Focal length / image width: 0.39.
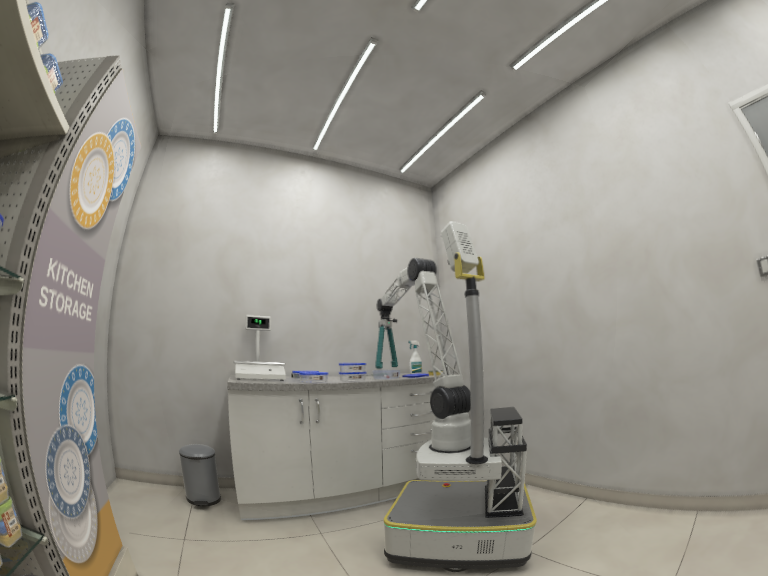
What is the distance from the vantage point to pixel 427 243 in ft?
9.56

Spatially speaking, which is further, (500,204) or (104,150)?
(500,204)

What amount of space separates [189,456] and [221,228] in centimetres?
163.2

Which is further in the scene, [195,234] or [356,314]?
[356,314]

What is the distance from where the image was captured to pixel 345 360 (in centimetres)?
226.9

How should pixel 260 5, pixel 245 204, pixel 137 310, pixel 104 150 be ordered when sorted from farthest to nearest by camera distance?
pixel 245 204 > pixel 137 310 > pixel 260 5 > pixel 104 150

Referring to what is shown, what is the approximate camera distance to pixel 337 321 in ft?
7.58

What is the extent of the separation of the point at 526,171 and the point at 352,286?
5.494 feet

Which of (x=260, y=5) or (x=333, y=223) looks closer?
(x=260, y=5)

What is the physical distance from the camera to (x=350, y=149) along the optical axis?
96.85 inches

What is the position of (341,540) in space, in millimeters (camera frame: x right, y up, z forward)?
(-222, -1321, 1148)

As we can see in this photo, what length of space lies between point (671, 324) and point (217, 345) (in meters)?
2.79

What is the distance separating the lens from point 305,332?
217.1 cm

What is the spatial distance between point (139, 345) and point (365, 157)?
2.46m

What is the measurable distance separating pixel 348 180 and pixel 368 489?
2.52 m

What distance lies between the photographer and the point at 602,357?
1.37 metres

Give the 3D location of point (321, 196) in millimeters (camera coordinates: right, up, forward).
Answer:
(-547, 801, 2478)

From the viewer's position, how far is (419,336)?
2635 mm

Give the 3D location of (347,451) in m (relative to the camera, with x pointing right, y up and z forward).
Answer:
(-0.215, -0.965, 1.563)

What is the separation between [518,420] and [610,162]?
159.5cm

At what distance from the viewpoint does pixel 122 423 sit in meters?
1.35

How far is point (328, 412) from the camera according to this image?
157.2cm

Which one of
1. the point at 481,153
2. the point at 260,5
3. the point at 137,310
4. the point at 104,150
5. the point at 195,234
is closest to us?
the point at 104,150
